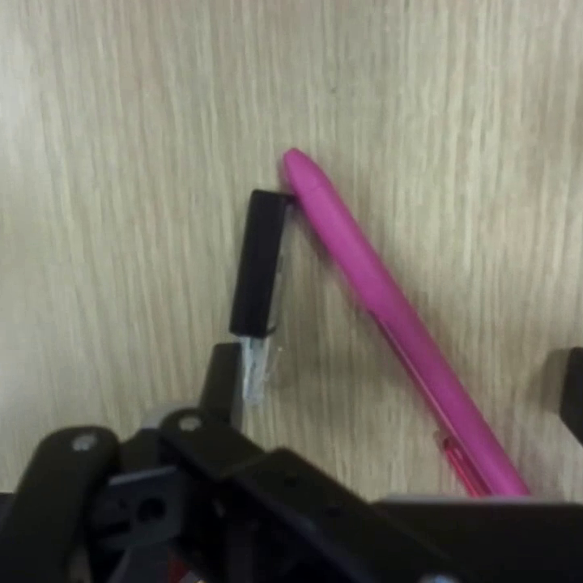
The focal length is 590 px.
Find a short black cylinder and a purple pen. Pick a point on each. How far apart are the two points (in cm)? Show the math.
Short black cylinder: pixel (258, 263), depth ≈ 15.1 cm
Purple pen: pixel (391, 312), depth ≈ 15.2 cm
Difference in the image plane ≈ 3.6 cm
Depth difference = 15.2 − 15.1 = 0.1 cm
Straight-line distance = √(difference in the image plane² + depth difference²) = √(3.6² + 0.1²) = 3.6 cm
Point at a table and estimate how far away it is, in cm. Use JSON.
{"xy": [21, 324], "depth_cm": 18.4}
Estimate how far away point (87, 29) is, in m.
0.166
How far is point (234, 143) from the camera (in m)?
0.162
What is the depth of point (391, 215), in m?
0.158
